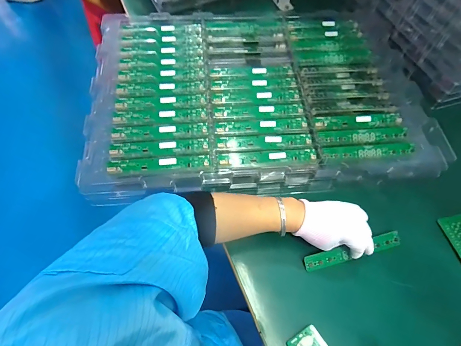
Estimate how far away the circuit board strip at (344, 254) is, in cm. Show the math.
Edges: (304, 265), (399, 237)
True size ~ 17.1 cm
Apparent size = sqrt((399 - 304)**2 + (265 - 237)**2) = 99 px
Focal length ~ 280 px
Distance = focal length * true size / apparent size = 280 * 17.1 / 99 = 48.4 cm
